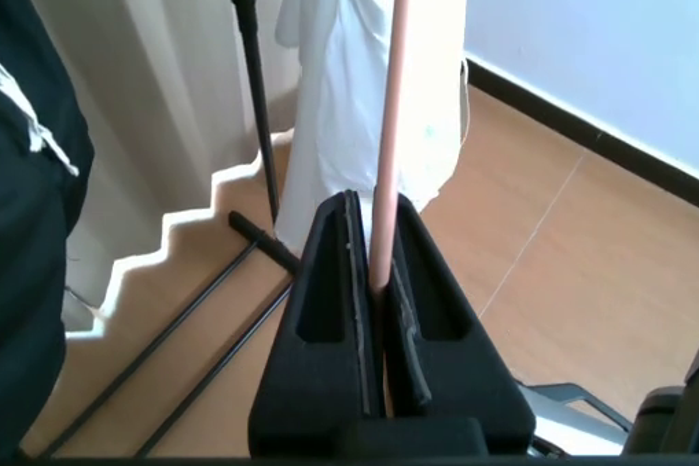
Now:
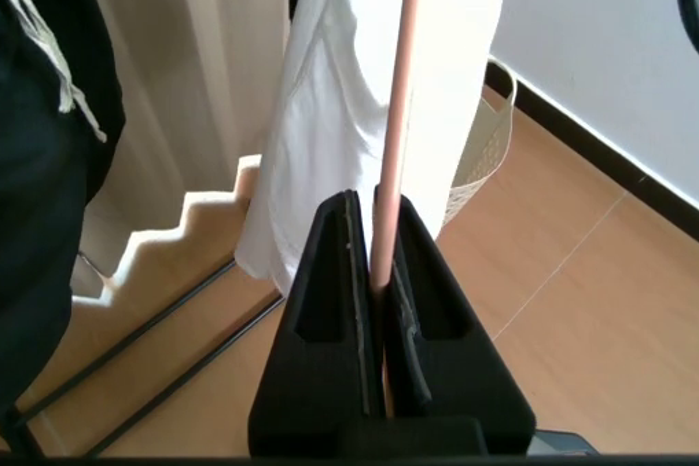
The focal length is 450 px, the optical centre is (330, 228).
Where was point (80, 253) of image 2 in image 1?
[67, 288]
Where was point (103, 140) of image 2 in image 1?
[75, 174]
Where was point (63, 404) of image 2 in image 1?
[74, 443]
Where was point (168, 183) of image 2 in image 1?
[142, 206]
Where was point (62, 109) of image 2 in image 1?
[33, 149]
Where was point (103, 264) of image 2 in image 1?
[90, 296]
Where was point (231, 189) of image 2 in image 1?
[208, 205]
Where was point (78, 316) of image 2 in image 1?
[74, 352]
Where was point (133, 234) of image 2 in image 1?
[116, 262]
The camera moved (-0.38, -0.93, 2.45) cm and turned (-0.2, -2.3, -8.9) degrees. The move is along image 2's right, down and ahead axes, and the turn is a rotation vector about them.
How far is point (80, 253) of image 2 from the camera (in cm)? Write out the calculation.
In image 1: (67, 288)
Lens distortion: small
Without the rotation = (67, 288) rotated by (0.2, 2.3, 8.9) degrees = (85, 246)
Shift in y = 246 - 253 = -7 px, too small to triangulate
Estimated depth ≈ 103.6 cm
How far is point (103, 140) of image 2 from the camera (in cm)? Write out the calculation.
In image 1: (75, 174)
Lens distortion: small
Without the rotation = (75, 174) rotated by (0.2, 2.3, 8.9) degrees = (109, 137)
Shift in x = 109 - 103 = 6 px, too small to triangulate
Estimated depth ≈ 52.4 cm
